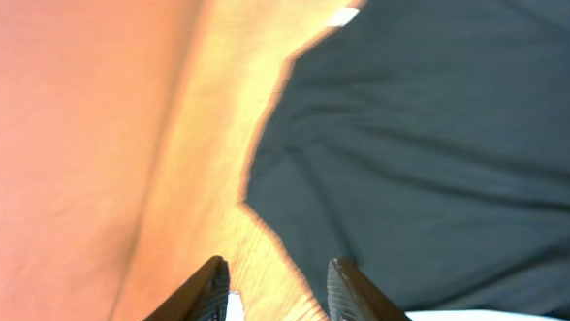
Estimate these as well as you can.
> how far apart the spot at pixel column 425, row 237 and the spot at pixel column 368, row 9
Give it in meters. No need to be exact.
0.24 m.
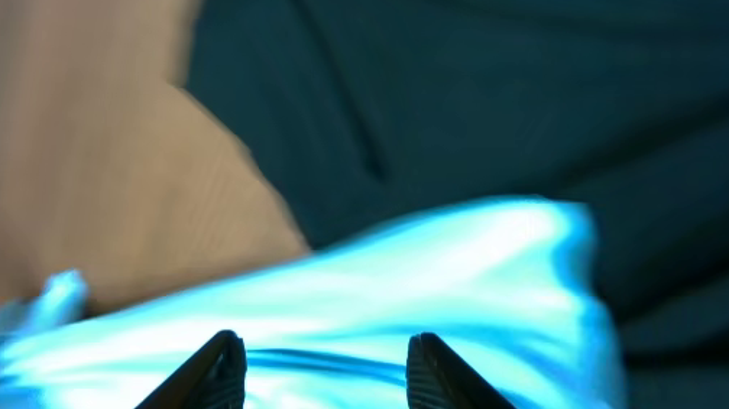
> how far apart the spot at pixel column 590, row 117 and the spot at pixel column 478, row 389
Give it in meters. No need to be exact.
0.22 m.
